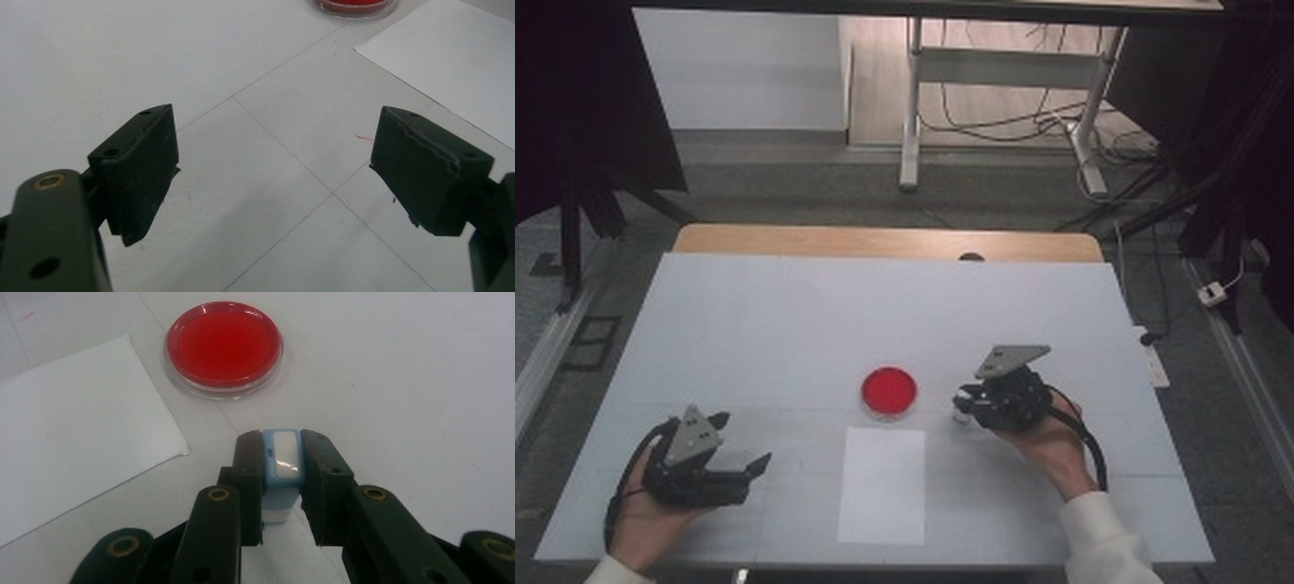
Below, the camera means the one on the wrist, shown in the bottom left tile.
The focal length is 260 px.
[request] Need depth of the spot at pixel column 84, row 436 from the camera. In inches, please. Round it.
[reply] 6 in.
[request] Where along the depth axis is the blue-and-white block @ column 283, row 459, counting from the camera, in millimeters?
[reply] 91 mm.
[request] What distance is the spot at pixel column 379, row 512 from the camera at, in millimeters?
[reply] 63 mm.
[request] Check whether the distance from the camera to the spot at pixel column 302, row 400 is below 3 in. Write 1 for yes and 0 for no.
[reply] 0
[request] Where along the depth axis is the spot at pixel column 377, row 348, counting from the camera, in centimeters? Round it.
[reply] 20 cm.
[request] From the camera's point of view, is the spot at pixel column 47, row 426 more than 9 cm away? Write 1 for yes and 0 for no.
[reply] 1
